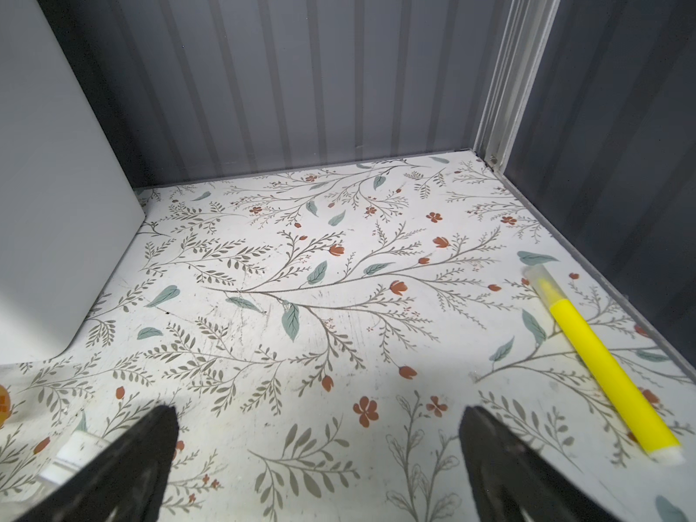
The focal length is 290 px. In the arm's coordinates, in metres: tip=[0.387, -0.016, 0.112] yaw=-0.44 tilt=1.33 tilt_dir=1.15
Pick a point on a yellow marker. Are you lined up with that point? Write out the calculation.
Yellow marker: at (594, 353)
Spot straight below the gripper: (330, 504)
Offset right in the image ~ 0.176 m
Offset up in the image ~ 0.067 m
Image right, in the arm's axes = (cos(yaw), sin(yaw)) = (cos(-0.44), sin(-0.44)) = (0.905, -0.426)
Image up, in the arm's axes = (-sin(yaw), cos(yaw)) = (0.426, 0.905)
Move = offset right * image right + offset up * image up = 0.176 * (0.905, -0.426) + 0.067 * (0.426, 0.905) = (0.188, -0.014) m
New position = tip + move = (0.387, -0.016) + (0.188, -0.014) = (0.575, -0.030) m
Distance to move = sqrt(0.188**2 + (-0.014)**2) = 0.189 m
Lined up (within 0.02 m)? 0.189 >= 0.02, so no
